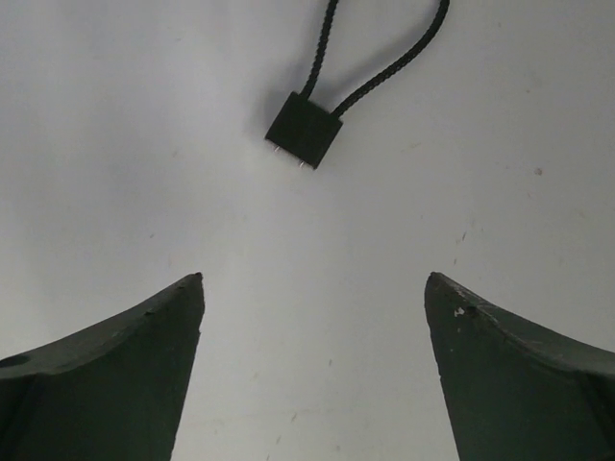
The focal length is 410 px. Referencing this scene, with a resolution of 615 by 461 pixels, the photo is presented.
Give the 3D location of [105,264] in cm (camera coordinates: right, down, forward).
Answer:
(-12.6, 2.1, 25.9)

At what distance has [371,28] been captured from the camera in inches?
9.06

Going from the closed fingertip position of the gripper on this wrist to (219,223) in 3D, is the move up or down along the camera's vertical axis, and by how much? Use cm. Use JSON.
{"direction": "up", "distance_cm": 2.4}

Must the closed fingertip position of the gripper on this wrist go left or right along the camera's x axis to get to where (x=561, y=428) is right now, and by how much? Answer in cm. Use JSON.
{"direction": "right", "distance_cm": 3.9}

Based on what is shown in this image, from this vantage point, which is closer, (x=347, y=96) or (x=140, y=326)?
(x=140, y=326)

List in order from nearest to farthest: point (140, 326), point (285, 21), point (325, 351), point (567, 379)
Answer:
point (567, 379), point (140, 326), point (285, 21), point (325, 351)

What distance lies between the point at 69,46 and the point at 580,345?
283mm

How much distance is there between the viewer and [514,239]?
0.241 m

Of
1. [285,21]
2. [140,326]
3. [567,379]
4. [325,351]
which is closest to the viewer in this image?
[567,379]

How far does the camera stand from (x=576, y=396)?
0.061 m

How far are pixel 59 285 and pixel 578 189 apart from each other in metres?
0.321

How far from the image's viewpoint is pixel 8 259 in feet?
0.862

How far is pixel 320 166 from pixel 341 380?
13.4 cm

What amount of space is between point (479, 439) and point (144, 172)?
0.730ft

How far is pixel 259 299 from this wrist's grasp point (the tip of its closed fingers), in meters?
0.114

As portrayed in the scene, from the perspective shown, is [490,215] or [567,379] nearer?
[567,379]

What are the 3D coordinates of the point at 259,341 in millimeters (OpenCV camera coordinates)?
(-30, 69, 260)

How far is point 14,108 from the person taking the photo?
249mm

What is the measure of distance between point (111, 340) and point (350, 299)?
0.589ft

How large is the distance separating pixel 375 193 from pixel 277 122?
0.229ft

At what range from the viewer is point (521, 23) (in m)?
0.225

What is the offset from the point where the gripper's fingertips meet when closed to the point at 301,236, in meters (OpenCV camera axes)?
(-0.006, -0.015, 0.100)

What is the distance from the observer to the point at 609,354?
0.248 feet

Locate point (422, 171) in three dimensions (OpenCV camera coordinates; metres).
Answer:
(0.067, -0.034, 0.239)

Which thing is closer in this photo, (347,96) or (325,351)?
(347,96)

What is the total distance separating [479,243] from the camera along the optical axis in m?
0.243

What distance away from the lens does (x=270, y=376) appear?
26.3cm
